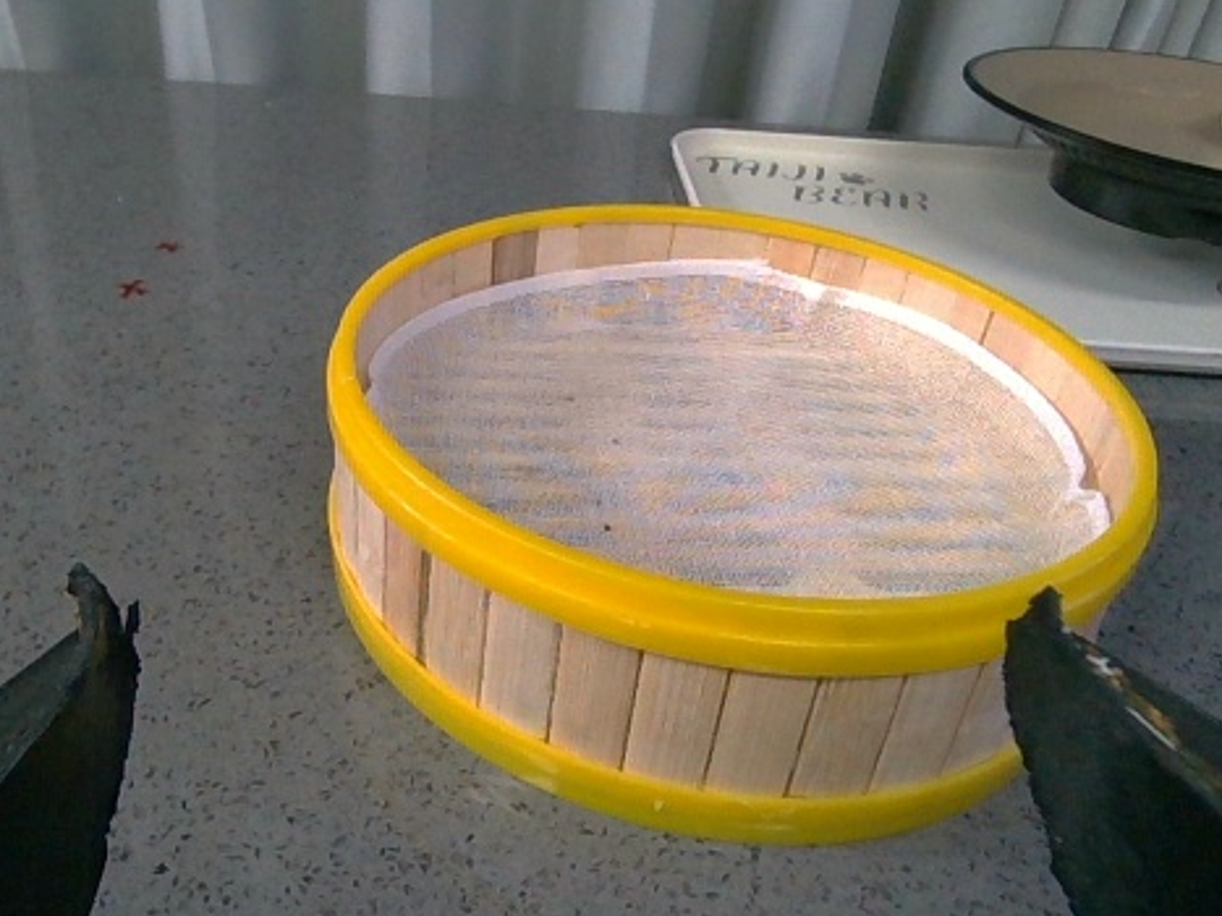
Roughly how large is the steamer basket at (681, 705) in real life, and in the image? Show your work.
Actual size ≈ 17.7 cm
Edge pixels: (336, 460), (1118, 591)
Size in pixels = √((1118 - 336)² + (591 - 460)²) = 793 px
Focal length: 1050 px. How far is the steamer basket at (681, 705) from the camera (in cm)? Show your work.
Depth = focal length × actual size / size in pixels = 1050 × 17.7 / 793 = 23.4 cm
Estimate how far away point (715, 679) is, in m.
0.209
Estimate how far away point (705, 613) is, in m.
0.203
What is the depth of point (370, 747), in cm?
25.1
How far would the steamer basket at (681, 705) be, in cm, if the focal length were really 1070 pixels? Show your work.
Depth = focal length × actual size / size in pixels = 1070 × 17.7 / 793 = 23.9 cm
